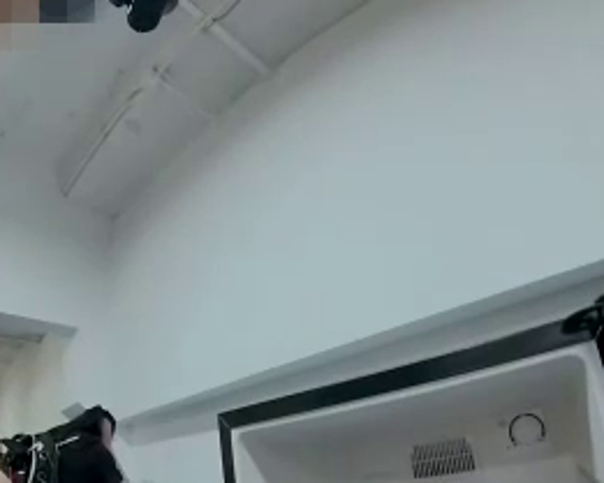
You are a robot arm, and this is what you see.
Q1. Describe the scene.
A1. The camera looks up at a plain pale wall and a ceiling with thin pipes or beams. At the lower right is the white interior of what looks like a fridge, with a dark frame, a vent and a round dial. Something black is partly visible at the lower left.

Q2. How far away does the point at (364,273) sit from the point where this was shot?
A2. 1.11 m.

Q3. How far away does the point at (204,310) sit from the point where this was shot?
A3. 1.53 m.

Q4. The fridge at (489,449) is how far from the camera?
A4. 0.36 m.

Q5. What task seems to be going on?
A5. It may involve an open fridge-like appliance, but the exact task isn't clear from this view.

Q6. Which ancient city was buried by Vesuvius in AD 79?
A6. Pompeii

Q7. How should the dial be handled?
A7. Grip it lightly and turn it gently, without forcing it.

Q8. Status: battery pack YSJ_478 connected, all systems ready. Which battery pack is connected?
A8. YSJ_478

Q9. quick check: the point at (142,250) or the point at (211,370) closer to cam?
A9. The point at (211,370).

